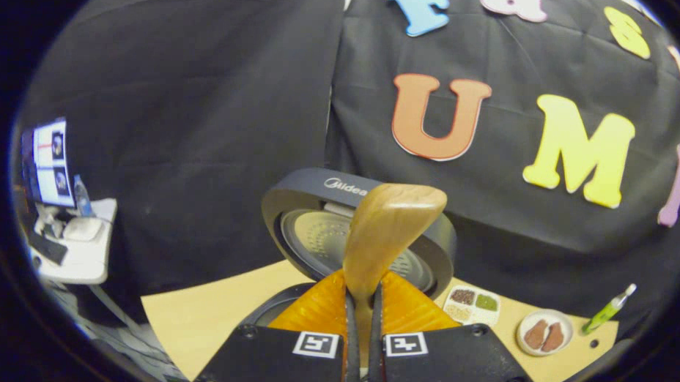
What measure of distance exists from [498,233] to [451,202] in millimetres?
198

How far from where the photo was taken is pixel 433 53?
2.048 feet

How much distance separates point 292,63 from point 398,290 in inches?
34.36

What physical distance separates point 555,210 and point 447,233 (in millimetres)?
619

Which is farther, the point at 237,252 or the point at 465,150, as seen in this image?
the point at 237,252

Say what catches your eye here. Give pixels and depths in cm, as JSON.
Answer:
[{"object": "wooden spoon", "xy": [382, 238], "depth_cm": 9.4}]

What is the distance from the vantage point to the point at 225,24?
28.38 inches

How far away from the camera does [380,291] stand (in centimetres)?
11.1

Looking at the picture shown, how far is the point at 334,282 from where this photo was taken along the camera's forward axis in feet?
0.412

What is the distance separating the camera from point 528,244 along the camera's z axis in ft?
1.771

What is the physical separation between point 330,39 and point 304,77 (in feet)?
0.789

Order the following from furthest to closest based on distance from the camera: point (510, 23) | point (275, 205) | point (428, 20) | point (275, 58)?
point (275, 58) > point (428, 20) > point (510, 23) > point (275, 205)

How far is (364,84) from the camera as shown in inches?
32.16

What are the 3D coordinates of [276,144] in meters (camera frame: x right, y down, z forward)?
(-0.240, -0.194, 0.850)

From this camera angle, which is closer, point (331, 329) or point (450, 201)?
point (331, 329)

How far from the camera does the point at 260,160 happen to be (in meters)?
0.891

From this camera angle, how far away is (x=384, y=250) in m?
0.097

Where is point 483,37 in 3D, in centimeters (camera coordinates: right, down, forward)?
(45.2, -55.7, 49.6)
